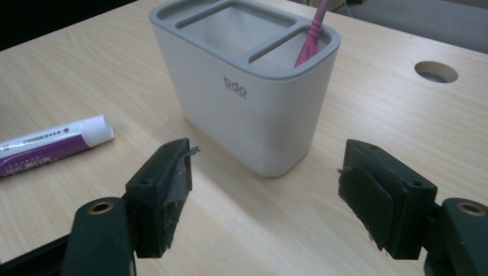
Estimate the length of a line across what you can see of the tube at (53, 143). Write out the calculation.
Real size ≈ 3.0 cm
Opposite edges: (49, 129), (58, 158)
Apparent size = √((58 - 49)² + (158 - 129)²) = 30 px
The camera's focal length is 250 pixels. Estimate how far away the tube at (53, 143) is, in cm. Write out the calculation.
Distance = focal length · real size / apparent size = 250 · 3.0 / 30 = 25.0 cm
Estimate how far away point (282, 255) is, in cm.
18.6
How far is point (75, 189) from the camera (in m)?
0.229
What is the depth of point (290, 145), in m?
0.198
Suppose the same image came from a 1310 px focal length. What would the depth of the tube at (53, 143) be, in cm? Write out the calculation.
Distance = focal length · real size / apparent size = 1310 · 3.0 / 30 = 131.0 cm
